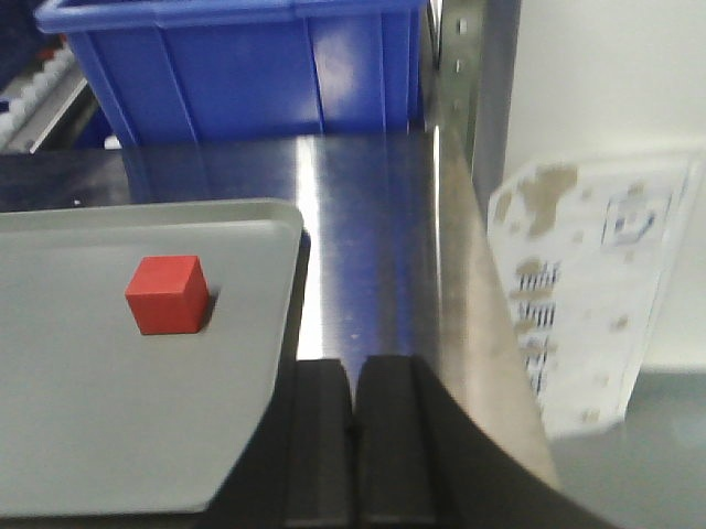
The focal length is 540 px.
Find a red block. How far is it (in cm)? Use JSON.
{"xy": [167, 293], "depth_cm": 31.2}
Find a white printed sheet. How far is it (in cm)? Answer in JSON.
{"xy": [596, 287], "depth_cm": 91.8}
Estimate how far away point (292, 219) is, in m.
0.414
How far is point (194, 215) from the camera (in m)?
0.430
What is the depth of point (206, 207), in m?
0.427
